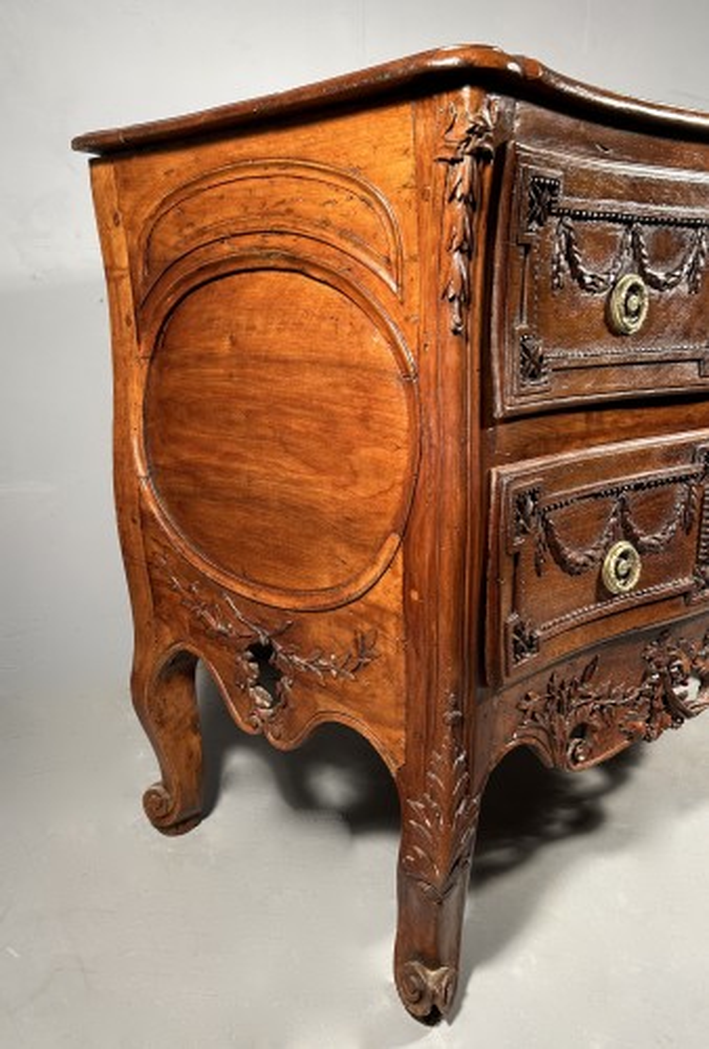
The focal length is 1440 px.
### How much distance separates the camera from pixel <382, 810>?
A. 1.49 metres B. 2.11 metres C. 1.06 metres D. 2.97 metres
B.

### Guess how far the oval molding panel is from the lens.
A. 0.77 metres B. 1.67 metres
B.

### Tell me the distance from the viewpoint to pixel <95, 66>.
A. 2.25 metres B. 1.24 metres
A.

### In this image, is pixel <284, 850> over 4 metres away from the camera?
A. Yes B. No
B.

